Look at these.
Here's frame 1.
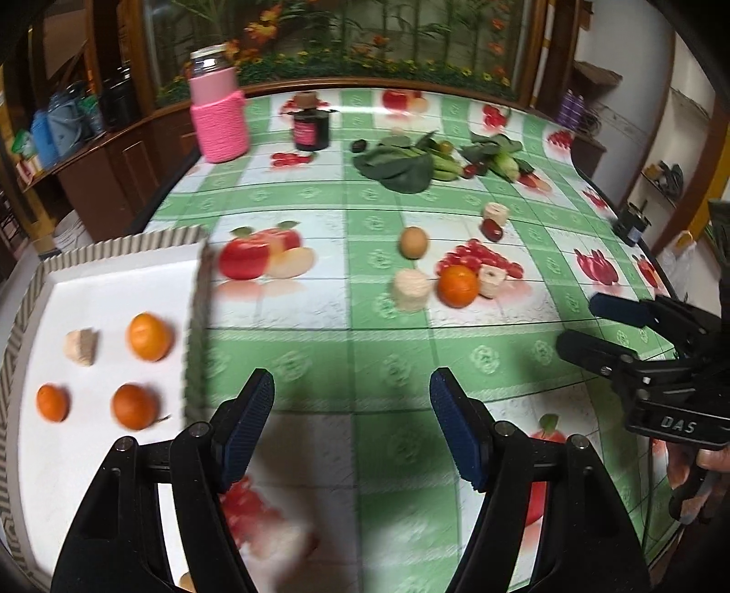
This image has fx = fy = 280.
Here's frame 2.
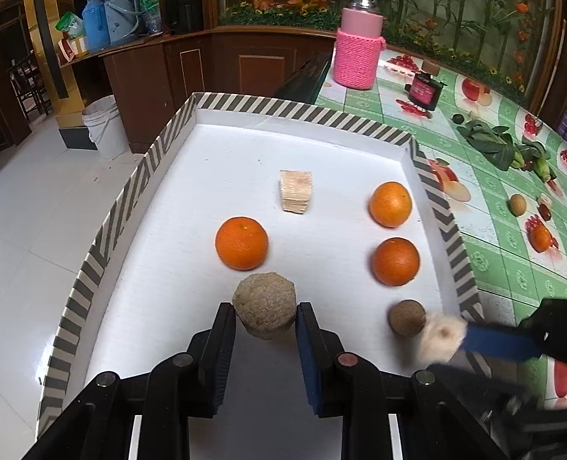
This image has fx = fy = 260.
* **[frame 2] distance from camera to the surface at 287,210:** 18.6 cm
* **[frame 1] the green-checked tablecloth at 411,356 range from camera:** 18.4 cm
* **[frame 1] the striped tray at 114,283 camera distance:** 19.6 cm
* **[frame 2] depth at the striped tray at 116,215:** 12.4 cm
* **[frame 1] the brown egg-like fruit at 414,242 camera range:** 22.4 cm
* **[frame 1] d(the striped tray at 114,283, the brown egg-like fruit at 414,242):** 27.9 cm
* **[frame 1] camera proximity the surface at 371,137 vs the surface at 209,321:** the surface at 209,321
